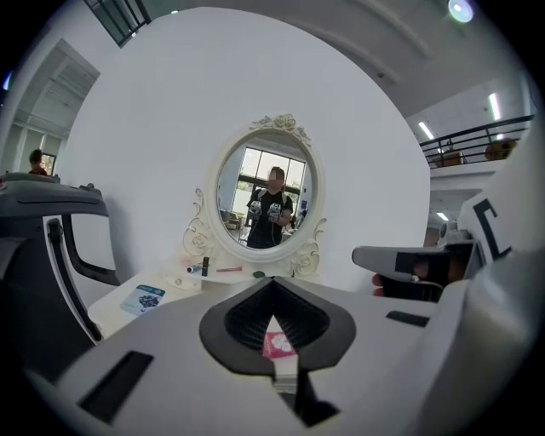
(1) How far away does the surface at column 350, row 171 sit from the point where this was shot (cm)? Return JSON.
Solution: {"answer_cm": 63.1}
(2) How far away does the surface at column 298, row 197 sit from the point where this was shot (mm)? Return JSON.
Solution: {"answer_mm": 626}
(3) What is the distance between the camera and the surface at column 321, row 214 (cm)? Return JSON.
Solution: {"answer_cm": 61.5}
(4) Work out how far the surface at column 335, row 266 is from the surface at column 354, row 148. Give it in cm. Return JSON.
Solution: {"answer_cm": 69.9}
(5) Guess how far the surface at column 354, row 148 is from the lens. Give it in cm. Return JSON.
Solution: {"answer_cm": 62.5}
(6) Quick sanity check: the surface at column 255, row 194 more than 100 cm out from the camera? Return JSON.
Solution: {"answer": false}
